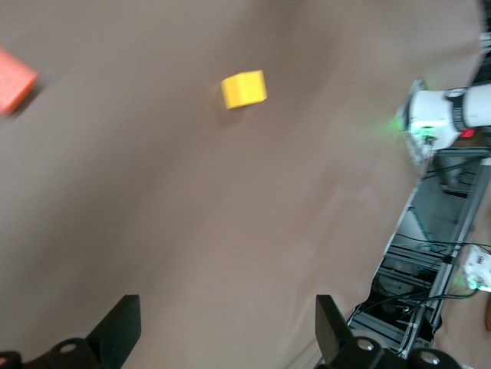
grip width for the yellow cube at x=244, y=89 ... 5 cm.
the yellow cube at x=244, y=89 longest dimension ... 8 cm.
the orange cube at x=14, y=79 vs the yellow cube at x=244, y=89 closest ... The orange cube.
